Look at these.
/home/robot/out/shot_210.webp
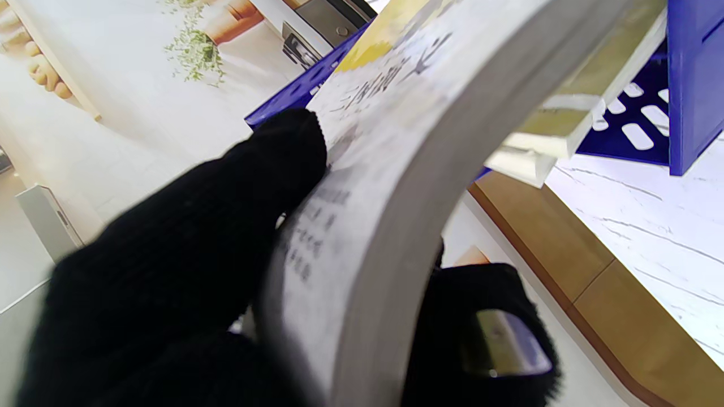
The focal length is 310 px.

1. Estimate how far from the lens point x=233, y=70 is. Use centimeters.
67.9
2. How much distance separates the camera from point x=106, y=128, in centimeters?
65.5
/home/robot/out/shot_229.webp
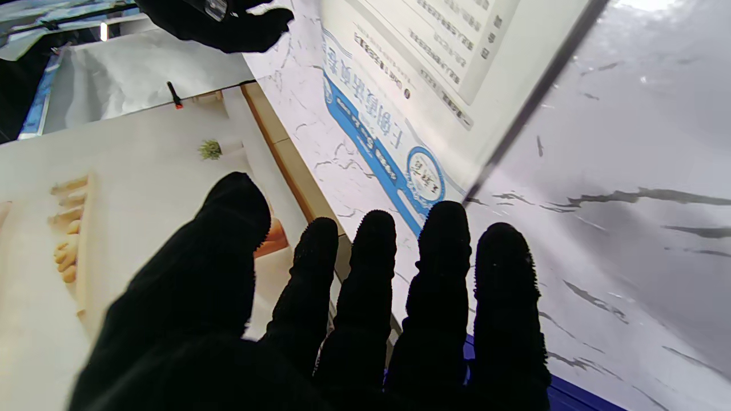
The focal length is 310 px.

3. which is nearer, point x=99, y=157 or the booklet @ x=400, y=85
booklet @ x=400, y=85
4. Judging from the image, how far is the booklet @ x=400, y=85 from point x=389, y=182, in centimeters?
9.4
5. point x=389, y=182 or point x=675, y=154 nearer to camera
point x=675, y=154
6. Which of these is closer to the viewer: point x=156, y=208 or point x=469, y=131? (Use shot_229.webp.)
point x=469, y=131
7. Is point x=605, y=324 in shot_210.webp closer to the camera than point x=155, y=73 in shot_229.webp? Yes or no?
yes
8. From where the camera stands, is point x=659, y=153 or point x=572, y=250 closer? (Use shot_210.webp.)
point x=659, y=153
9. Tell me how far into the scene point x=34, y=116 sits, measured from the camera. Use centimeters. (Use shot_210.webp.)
66.2
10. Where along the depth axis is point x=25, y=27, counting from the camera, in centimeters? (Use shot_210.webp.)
70.8
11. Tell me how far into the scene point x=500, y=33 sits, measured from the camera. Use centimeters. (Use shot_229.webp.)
12.7
